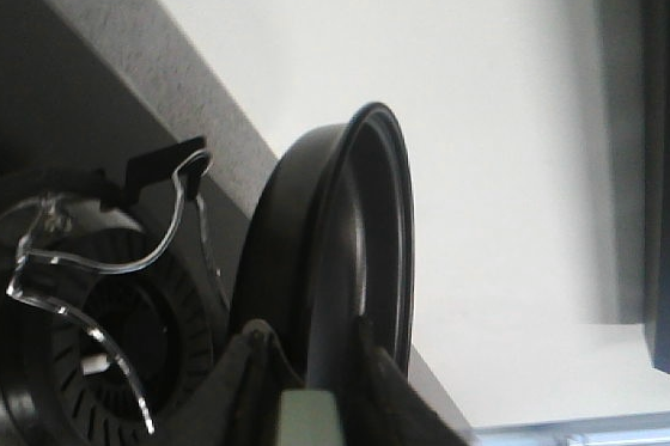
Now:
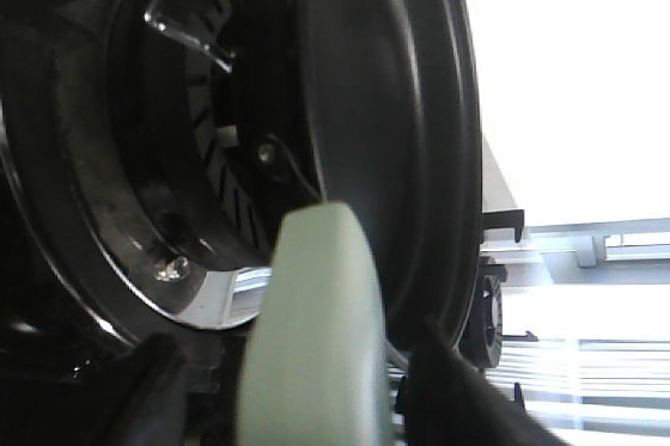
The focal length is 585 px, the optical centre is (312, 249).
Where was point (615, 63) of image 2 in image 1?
[502, 281]
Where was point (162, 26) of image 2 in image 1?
[19, 294]
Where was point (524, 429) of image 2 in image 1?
on the gripper
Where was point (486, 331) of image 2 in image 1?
out of view
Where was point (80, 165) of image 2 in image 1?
out of view
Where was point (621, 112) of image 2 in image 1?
[522, 321]
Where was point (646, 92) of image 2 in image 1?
[537, 304]
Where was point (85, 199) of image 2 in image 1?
out of view
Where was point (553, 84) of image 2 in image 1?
[455, 297]
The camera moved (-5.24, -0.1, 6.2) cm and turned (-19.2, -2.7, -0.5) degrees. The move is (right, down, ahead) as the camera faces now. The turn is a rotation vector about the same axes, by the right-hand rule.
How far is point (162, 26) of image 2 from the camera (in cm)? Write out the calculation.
In image 1: (19, 294)
Lens distortion: small
Corrected for the turn = (19, 294) rotated by (19.2, 2.7, 0.5) degrees = (45, 93)
Shift in x = 45 - 162 = -117 px
Pixels from centre = 45 - 312 = -267 px
Depth = (focal length * move right - pixels from centre * move ahead) / shift = (585 * (-5.24) - (-267) * 6.2) / (-117) = (-3065.4 - (-1655.4)) / (-117) = -1410 / (-117) = 12.1 cm
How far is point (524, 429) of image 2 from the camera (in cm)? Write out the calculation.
In image 1: it moves with the camera, so can't triangulate
Depth by eye ≈ 8.2 cm
